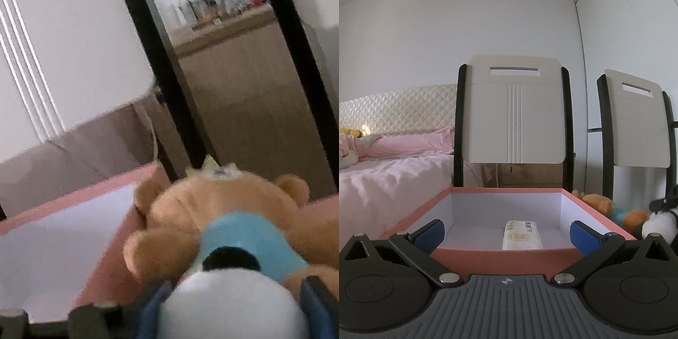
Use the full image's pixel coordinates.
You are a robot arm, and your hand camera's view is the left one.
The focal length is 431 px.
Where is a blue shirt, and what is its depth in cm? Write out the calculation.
Location: (241, 223)
Opposite edges: (201, 237), (298, 253)
Size in pixels = √((298 − 201)² + (253 − 237)²) = 98 px
Real size ≈ 6.3 cm
Depth = focal length × real size / size in pixels = 431 × 6.3 / 98 = 27.7 cm
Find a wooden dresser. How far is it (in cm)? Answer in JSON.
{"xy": [235, 62], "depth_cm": 87.7}
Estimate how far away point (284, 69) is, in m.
0.88
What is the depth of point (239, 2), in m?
1.16
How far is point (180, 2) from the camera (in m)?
1.23
